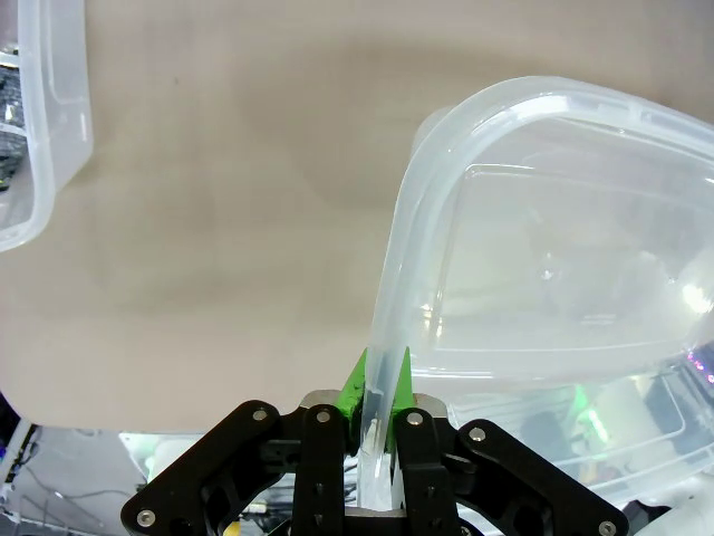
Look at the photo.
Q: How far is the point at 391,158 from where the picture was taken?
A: around 27.5 cm
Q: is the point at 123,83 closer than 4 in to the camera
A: no
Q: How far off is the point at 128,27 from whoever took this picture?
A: around 20.3 cm
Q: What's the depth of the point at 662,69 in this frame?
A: around 25.2 cm
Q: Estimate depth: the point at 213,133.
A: around 25.0 cm
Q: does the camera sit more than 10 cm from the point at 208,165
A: yes
